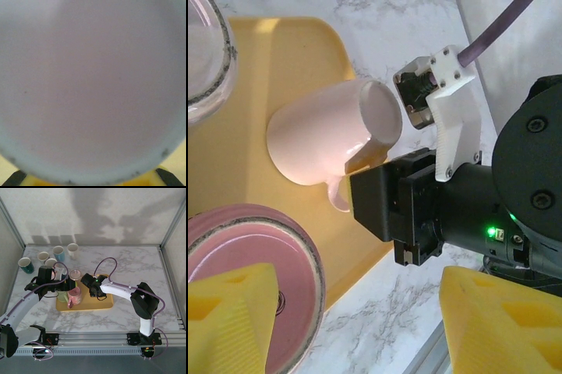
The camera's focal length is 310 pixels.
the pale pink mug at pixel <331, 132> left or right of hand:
left
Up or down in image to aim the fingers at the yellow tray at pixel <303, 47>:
up
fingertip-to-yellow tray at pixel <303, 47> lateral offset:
0.063 m left
